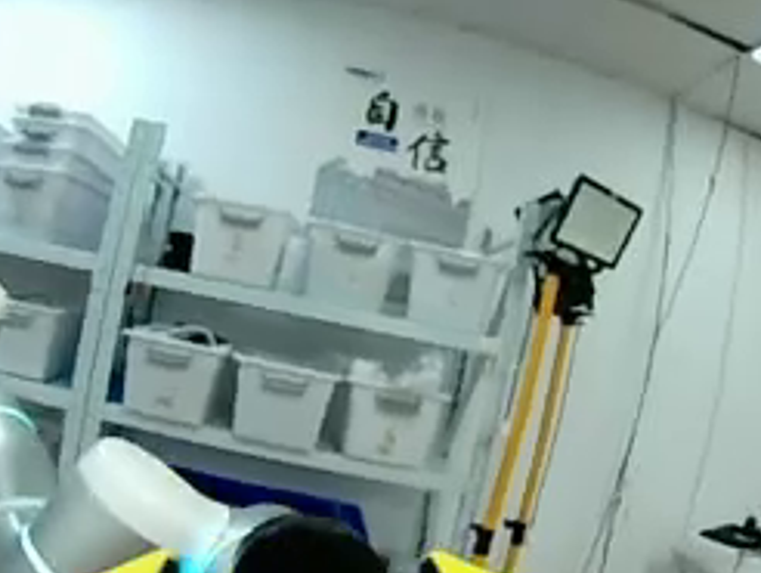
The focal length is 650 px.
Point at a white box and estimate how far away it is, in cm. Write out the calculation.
Location: (279, 398)
Edges: (237, 394), (325, 413)
Size in the image = sqrt((325 - 237)^2 + (413 - 394)^2) = 90 px
Actual size: about 24.7 cm
Distance = focal length * actual size / size in the image = 650 * 24.7 / 90 = 178.4 cm
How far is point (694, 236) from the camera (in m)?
2.456
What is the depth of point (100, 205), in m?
2.105
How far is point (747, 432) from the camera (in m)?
2.451
